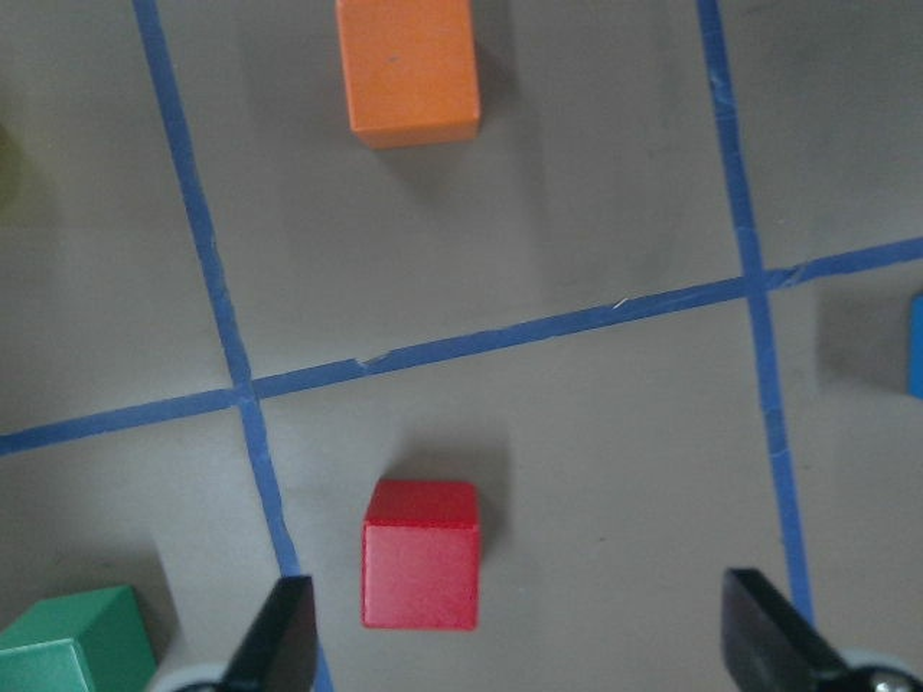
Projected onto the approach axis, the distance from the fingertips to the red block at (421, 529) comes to 11.3 cm.
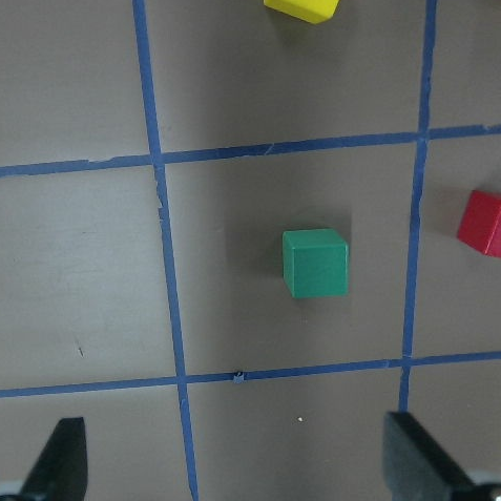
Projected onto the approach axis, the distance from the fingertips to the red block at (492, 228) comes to 27.2 cm.
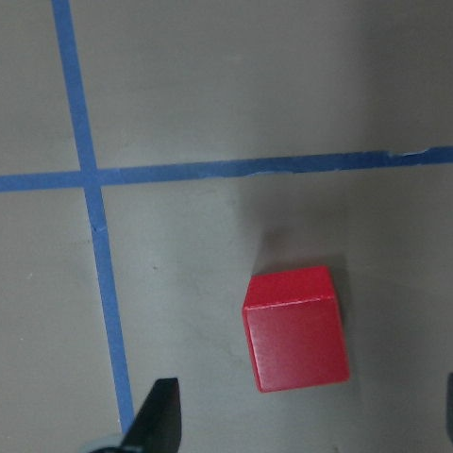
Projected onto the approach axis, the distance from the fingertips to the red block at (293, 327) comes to 5.9 cm.
